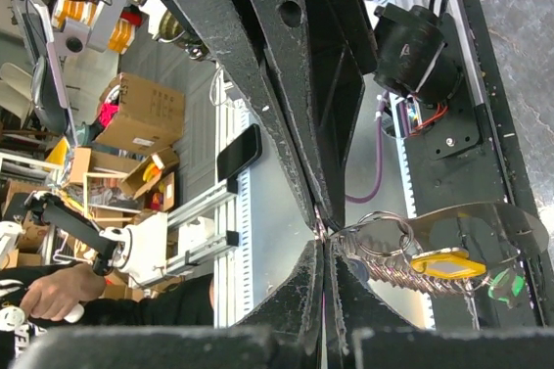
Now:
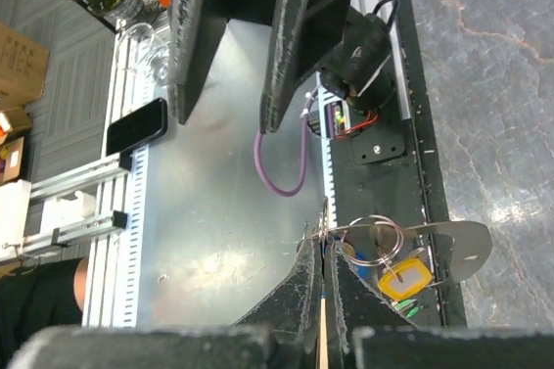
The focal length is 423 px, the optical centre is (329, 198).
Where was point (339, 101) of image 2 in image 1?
[408, 98]
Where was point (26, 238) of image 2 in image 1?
[168, 260]
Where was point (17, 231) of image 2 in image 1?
[161, 255]
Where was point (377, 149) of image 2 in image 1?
[450, 141]
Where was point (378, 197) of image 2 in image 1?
[456, 191]
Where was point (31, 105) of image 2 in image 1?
[176, 143]
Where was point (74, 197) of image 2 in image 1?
[198, 222]
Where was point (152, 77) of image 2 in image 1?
[245, 107]
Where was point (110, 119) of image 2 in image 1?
[218, 149]
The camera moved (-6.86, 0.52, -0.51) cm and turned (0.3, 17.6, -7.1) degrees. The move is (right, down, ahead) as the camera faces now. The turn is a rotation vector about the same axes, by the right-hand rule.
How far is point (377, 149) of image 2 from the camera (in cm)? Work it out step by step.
Match in image 1: (450, 141)
Lens distortion: small
With the camera's turn undone = (450, 141) rotated by (-0.3, -17.6, 7.1) degrees = (323, 152)
Shift in x = 323 - 377 = -54 px
Pixels from centre = 323 - 329 = -6 px
Depth = (focal length * move right - pixels from centre * move ahead) / shift = (423 * (-6.86) - (-6) * (-0.51)) / (-54) = (-2901.78 - 3.06) / (-54) = -2904.84 / (-54) = 53.8 cm
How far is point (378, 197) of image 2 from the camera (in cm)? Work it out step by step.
Match in image 1: (456, 191)
Lens distortion: small
With the camera's turn undone = (456, 191) rotated by (-0.3, -17.6, 7.1) degrees = (323, 201)
Shift in x = 323 - 378 = -55 px
Pixels from centre = 323 - 329 = -6 px
Depth = (focal length * move right - pixels from centre * move ahead) / shift = (423 * (-6.86) - (-6) * (-0.51)) / (-55) = (-2901.78 - 3.06) / (-55) = -2904.84 / (-55) = 52.8 cm
